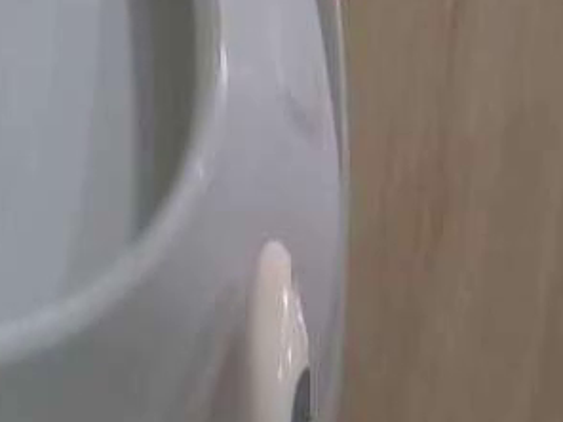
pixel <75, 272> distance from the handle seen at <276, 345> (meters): 0.105
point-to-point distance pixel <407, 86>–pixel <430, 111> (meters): 0.040
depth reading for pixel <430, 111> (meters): 0.669
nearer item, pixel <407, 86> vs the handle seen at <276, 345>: handle seen at <276, 345>
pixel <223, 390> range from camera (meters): 0.243
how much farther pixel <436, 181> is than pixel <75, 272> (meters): 0.381
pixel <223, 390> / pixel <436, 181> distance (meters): 0.444
